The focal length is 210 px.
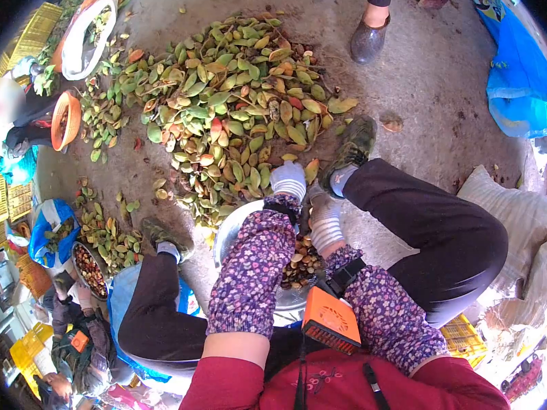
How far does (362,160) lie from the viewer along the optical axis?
47.0 cm

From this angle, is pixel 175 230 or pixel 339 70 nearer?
pixel 339 70

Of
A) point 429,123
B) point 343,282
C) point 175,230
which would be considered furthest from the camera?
point 175,230

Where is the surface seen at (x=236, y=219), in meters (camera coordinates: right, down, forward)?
(-0.097, 0.037, 0.541)

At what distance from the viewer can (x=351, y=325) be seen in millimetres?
254

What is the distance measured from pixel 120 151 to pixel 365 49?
931 millimetres

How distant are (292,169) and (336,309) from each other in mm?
325

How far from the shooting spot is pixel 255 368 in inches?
7.56

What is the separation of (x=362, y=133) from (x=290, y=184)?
0.803 feet

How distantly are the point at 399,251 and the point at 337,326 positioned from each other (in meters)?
0.493

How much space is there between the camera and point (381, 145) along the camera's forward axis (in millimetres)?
538

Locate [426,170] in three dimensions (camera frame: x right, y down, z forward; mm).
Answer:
(484, -117, 535)

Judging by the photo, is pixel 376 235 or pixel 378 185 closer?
pixel 378 185

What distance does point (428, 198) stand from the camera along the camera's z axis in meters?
0.289

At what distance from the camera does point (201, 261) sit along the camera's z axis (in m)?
0.714

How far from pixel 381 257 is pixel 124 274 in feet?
3.056

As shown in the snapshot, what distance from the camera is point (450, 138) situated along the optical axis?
489 mm

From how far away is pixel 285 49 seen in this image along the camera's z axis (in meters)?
0.445

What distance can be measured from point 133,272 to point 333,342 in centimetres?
73.8

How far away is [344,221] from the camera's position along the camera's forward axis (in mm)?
613

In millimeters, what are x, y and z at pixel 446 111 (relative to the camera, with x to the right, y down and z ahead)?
(568, -324, 468)

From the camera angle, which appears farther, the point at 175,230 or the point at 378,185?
the point at 175,230

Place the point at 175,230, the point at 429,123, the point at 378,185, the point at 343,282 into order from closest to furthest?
the point at 343,282, the point at 378,185, the point at 429,123, the point at 175,230
